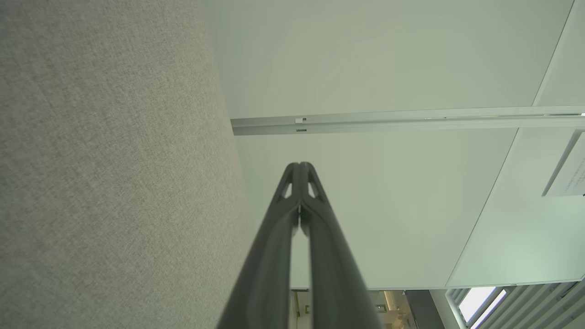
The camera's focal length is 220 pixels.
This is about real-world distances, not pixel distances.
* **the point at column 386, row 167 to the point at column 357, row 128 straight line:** 215 mm
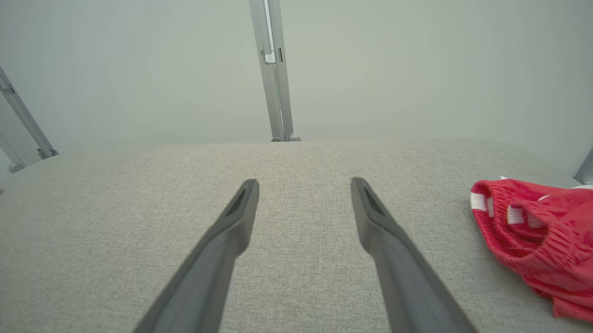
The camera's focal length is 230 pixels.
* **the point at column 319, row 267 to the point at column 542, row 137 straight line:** 840 mm
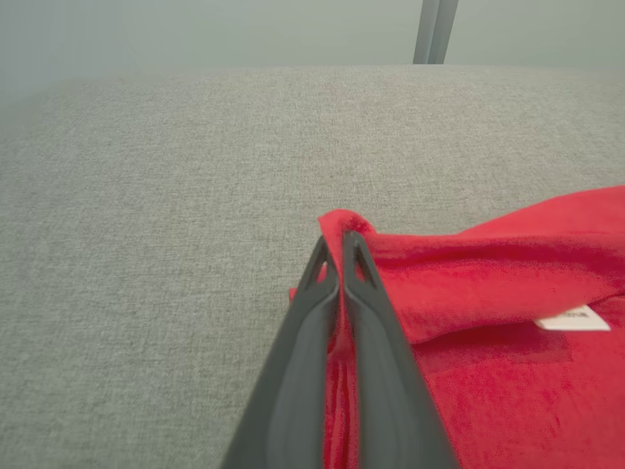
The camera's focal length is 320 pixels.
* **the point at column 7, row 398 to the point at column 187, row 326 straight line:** 72 mm
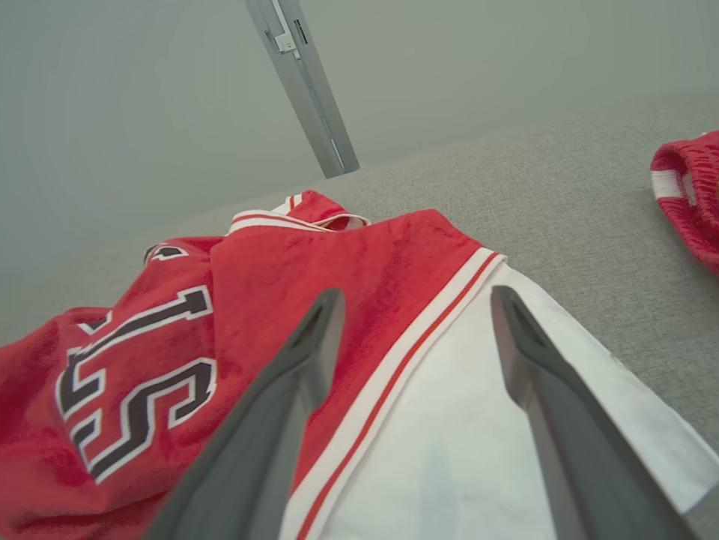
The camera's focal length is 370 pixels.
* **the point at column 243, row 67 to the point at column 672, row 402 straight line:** 702 mm
